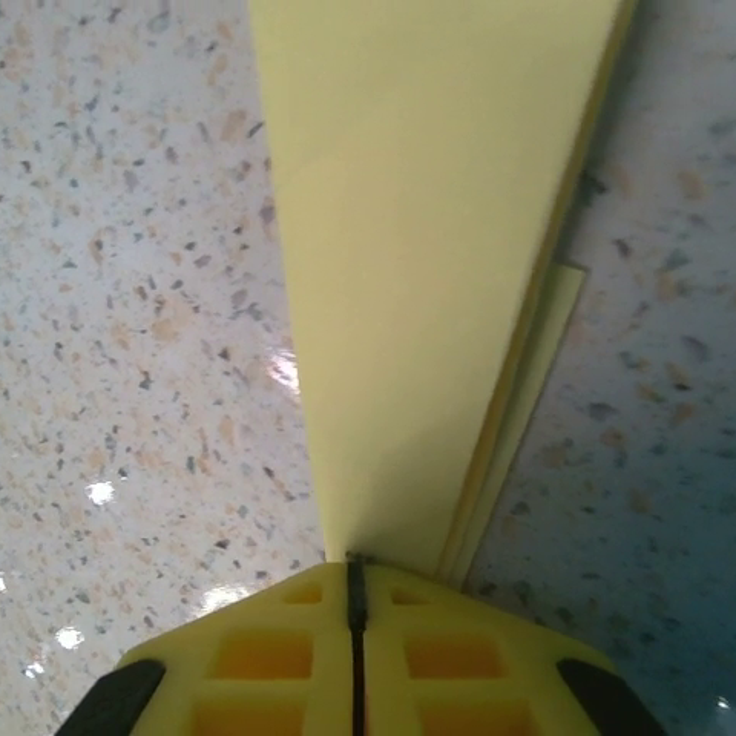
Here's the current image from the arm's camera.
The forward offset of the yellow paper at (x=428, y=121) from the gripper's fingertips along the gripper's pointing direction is 7 mm.
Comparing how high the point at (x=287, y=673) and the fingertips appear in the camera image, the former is lower.
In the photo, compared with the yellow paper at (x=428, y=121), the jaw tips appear lower.
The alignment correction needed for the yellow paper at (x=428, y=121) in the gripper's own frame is 8 mm right and 68 mm up.
